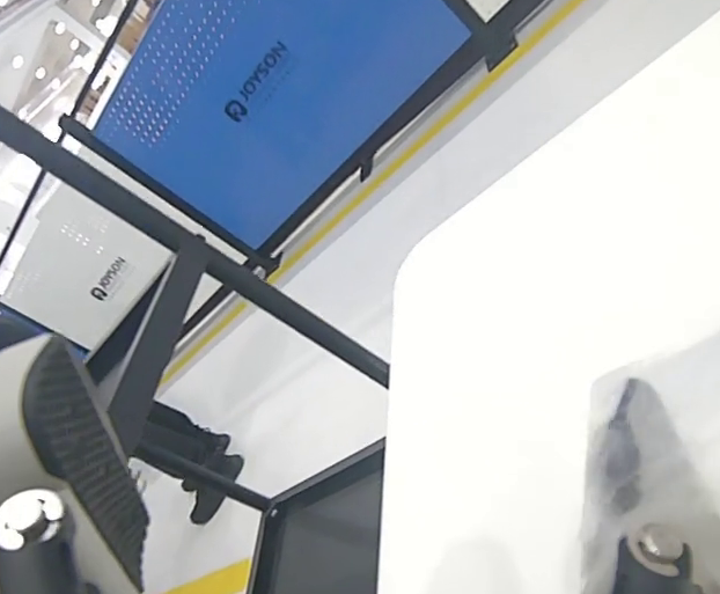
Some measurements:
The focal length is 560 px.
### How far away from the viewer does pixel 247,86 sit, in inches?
87.7 inches

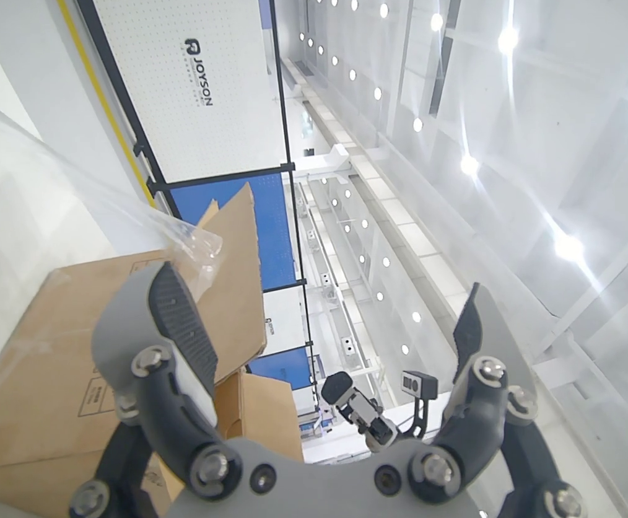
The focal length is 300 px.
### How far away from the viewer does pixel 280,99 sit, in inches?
85.5 inches

